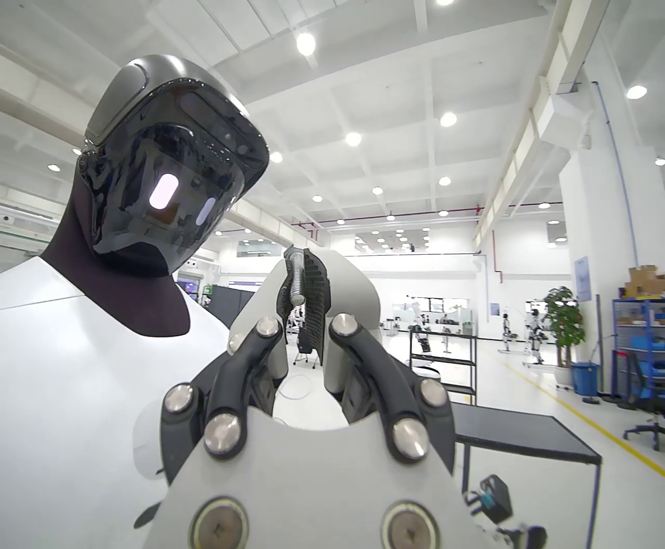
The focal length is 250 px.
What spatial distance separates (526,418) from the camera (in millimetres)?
839

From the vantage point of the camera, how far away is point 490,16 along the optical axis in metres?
2.44

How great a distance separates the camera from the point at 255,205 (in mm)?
6569

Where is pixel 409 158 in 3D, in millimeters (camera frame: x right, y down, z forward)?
(1744, -2107, 4839)

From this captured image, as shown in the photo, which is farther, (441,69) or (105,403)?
(441,69)

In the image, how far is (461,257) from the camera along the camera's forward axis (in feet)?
20.65

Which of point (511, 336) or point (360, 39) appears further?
point (511, 336)

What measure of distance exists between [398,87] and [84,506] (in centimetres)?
451.3

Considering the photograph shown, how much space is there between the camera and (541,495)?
1.997 ft

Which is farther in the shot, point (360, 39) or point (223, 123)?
point (360, 39)

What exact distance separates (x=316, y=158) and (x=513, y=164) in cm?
371.2

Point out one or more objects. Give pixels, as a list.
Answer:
- grey threaded metal bolt [295,278]

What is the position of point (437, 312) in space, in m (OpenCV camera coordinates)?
(2.931, 1.153, 6.176)

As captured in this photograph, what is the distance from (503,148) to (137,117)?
5868 mm

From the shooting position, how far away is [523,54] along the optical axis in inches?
111.41

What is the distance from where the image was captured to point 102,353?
0.652ft

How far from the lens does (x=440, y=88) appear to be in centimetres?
345.9

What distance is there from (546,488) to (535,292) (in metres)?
6.25
